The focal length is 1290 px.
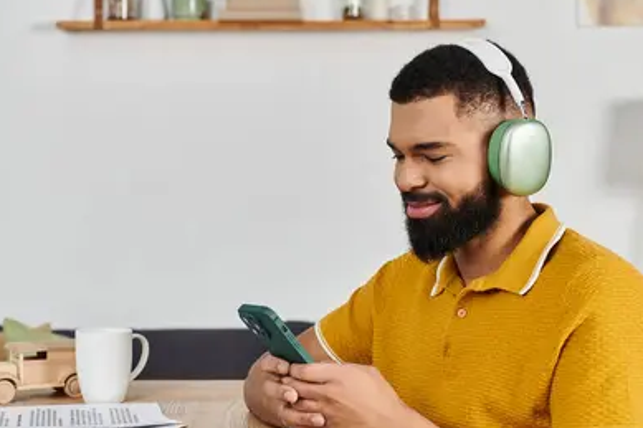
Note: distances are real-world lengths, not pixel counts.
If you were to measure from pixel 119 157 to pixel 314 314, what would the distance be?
731 mm

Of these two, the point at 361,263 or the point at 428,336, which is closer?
the point at 428,336

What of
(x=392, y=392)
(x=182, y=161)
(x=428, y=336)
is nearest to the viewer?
(x=392, y=392)

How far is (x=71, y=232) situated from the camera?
3.76 metres

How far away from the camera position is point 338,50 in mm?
3784

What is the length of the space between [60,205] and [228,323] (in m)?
0.60

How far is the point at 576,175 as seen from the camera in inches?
151

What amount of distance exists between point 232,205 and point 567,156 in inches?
39.5

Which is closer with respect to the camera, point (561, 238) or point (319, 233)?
point (561, 238)

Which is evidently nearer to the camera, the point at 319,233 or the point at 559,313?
the point at 559,313

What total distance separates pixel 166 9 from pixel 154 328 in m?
0.92

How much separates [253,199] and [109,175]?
423mm

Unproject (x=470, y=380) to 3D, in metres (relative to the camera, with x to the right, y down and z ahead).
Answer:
(0.18, 0.21, 1.60)

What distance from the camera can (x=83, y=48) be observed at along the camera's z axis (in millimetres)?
3740

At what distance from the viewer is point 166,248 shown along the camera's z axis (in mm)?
3782

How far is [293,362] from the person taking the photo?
4.89ft

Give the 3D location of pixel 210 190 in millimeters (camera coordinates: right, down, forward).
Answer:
(-324, -68, 3787)

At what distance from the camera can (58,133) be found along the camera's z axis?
12.3 feet

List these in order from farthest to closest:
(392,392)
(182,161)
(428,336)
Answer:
(182,161) > (428,336) > (392,392)

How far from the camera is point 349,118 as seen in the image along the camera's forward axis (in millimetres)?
3790

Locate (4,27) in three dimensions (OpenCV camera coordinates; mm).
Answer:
(-909, -535, 3717)

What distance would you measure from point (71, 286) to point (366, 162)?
931 mm

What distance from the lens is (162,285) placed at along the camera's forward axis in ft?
12.4
